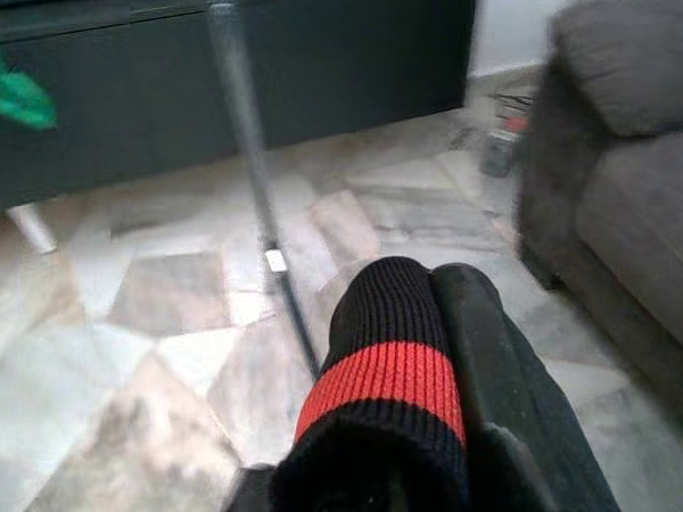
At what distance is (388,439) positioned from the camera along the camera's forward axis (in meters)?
0.061

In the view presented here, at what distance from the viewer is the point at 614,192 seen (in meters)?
0.658

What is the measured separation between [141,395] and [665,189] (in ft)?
3.017

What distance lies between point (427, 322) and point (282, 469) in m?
0.029

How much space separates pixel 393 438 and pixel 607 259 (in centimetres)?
75.3

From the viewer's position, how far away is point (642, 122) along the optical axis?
0.625 m

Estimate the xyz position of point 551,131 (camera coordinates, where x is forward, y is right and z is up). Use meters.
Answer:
(0.782, 0.364, 0.215)

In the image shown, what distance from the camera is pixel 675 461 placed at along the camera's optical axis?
2.381 ft

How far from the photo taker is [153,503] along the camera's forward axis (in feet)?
2.423

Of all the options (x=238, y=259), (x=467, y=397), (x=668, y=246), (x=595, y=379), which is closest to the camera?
(x=467, y=397)

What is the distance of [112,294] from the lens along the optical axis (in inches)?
40.51

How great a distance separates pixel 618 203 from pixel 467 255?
38.7cm

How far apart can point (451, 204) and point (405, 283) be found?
1094 millimetres

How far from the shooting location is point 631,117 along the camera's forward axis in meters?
0.626

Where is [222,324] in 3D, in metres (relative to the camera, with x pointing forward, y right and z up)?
(0.957, -0.246, -0.144)

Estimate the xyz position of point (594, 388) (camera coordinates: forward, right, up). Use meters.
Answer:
(0.799, 0.450, -0.235)

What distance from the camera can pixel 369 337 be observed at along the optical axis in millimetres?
64

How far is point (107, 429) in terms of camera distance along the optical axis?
0.825 meters

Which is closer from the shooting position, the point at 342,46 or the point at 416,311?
the point at 416,311

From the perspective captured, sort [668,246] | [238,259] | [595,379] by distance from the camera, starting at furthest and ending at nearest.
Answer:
[238,259] > [595,379] > [668,246]

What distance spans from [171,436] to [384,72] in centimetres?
81.6

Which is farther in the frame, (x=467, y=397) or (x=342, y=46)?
(x=342, y=46)

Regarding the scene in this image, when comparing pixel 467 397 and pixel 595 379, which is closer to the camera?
pixel 467 397
